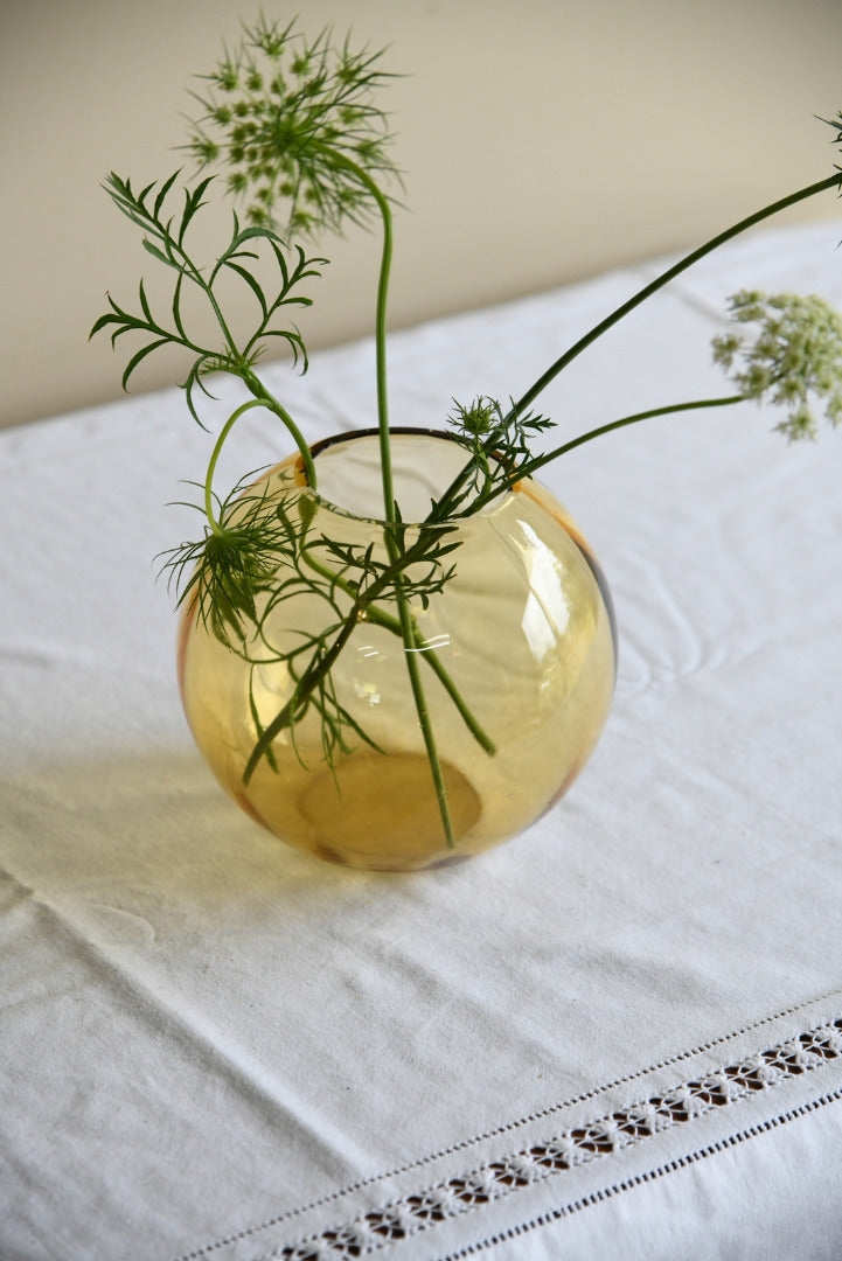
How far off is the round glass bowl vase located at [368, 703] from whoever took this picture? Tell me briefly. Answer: Depth: 27.2 in.
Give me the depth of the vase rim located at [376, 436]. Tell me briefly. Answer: About 29.0 in.
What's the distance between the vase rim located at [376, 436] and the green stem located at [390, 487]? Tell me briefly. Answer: Somewhere around 2.1 in.
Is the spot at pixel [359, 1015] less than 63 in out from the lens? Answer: Yes
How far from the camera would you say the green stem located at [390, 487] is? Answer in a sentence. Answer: I'd estimate 27.1 in.
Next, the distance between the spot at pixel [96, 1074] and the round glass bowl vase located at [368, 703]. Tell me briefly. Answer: 6.1 in
